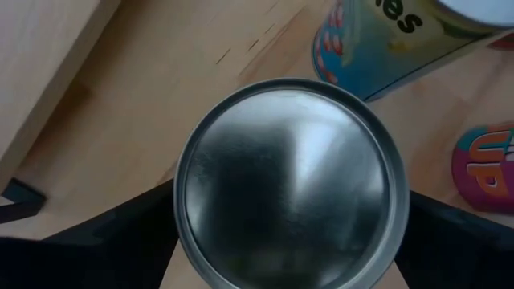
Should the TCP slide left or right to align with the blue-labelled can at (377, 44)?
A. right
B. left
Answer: A
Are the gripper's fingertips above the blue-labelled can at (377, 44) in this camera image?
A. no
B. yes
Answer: A
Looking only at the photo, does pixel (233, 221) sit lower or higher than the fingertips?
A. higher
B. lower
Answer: B
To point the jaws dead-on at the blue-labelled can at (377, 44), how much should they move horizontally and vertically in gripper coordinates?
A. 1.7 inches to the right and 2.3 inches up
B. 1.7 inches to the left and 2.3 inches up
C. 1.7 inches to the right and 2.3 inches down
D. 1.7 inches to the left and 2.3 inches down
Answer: A
